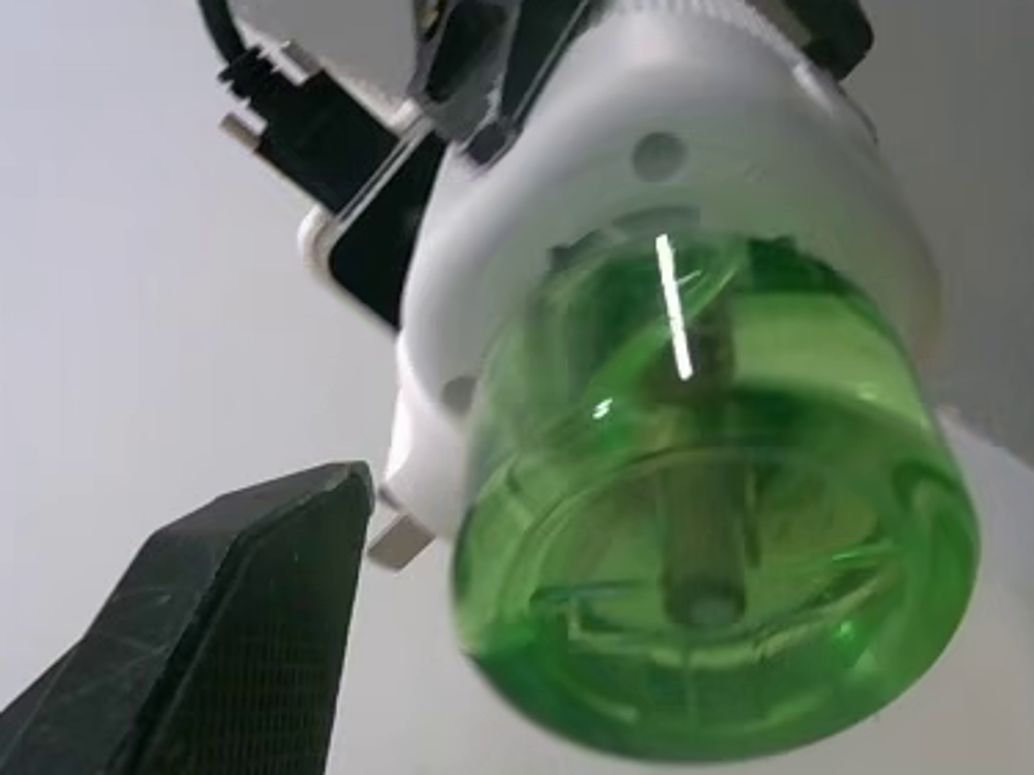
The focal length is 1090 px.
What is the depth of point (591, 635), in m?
0.10
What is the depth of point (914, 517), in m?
0.09
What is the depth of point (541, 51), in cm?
12.9
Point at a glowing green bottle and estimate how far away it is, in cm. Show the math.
Pixel: (715, 555)
Edges: (471, 469), (977, 535)
Apparent size = √((977 - 471)² + (535 - 469)²) = 510 px
Actual size ≈ 4.5 cm
Depth = focal length · actual size / apparent size = 1090 · 4.5 / 510 = 9.6 cm
